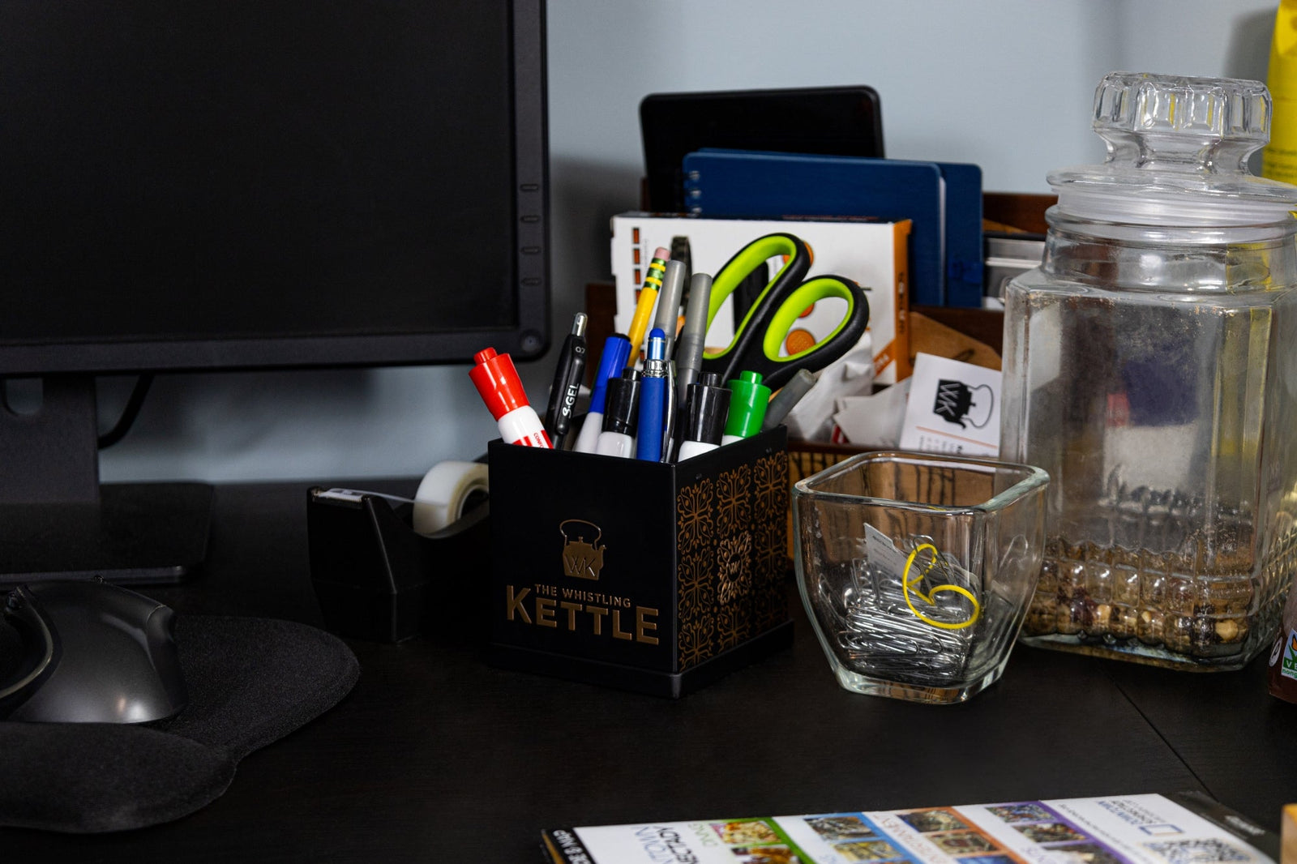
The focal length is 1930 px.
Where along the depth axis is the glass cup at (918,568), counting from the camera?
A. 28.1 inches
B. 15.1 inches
A

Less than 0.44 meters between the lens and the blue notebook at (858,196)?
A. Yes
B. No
B

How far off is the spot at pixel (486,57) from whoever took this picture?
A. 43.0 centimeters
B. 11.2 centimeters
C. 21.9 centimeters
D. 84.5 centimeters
D

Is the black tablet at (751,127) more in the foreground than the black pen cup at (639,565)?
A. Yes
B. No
B

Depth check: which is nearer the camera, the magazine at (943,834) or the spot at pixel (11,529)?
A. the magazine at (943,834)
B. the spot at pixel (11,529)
A

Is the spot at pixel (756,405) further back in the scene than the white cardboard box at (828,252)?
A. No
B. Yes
A

